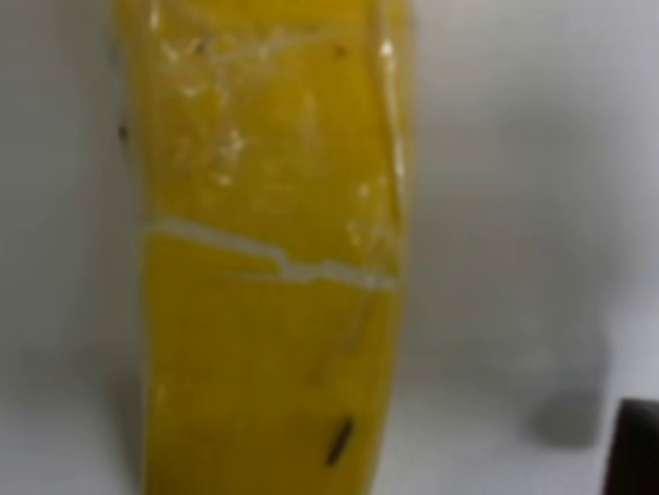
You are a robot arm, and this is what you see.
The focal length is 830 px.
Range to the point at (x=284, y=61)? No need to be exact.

0.10 m

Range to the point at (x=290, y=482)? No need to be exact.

0.11 m

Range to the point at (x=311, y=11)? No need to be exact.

0.10 m

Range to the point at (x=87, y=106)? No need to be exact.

0.12 m

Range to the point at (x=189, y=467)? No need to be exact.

0.11 m

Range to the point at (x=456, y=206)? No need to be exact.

0.12 m

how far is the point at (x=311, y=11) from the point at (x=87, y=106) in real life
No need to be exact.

0.04 m

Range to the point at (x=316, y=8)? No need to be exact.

0.10 m

